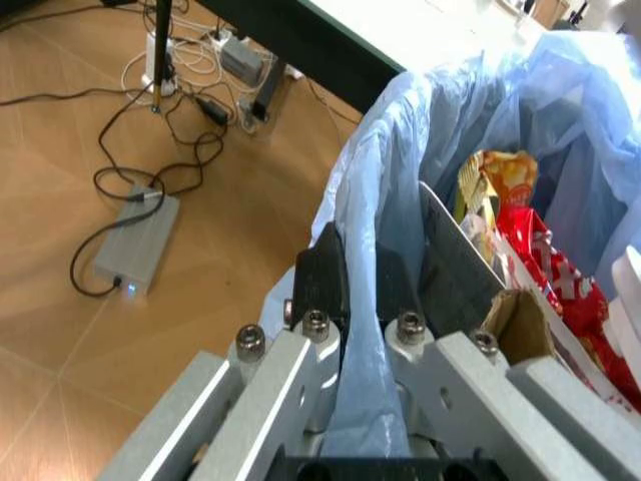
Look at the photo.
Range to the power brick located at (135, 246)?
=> 86.5 centimetres.
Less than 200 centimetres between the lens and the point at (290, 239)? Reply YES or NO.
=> YES.
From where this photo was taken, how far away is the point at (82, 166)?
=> 96.3 centimetres.
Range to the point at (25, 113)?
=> 97.2 centimetres.
